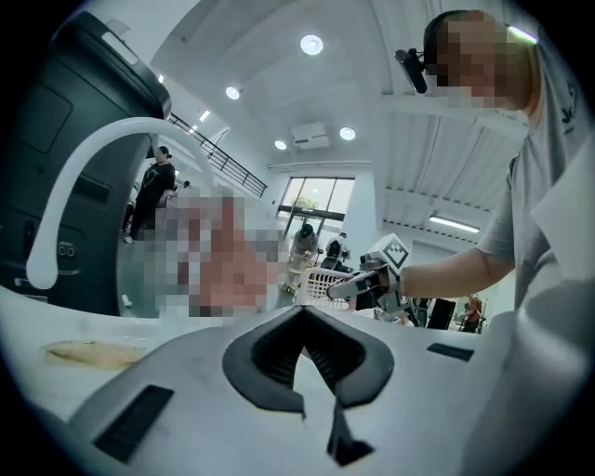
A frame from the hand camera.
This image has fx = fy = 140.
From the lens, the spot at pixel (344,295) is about 0.8 ft away.
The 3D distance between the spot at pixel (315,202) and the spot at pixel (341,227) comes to 6.4 ft.
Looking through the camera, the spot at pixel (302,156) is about 20.8 ft away.
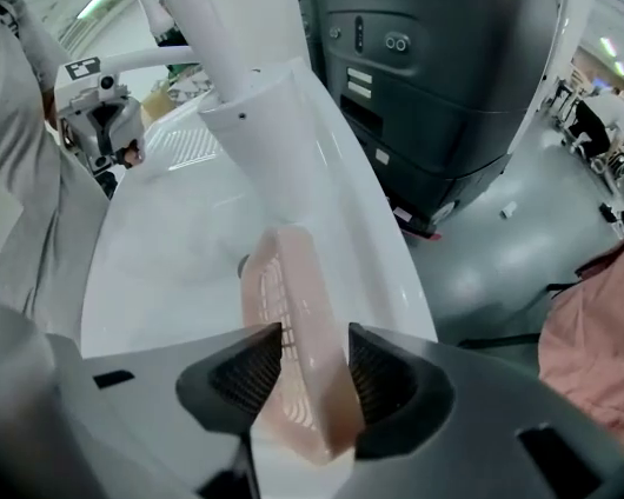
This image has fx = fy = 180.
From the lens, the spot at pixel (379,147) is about 1.4 ft away.
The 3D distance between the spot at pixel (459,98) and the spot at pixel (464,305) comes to 2.0 ft.
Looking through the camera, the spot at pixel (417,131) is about 1.0 ft away.
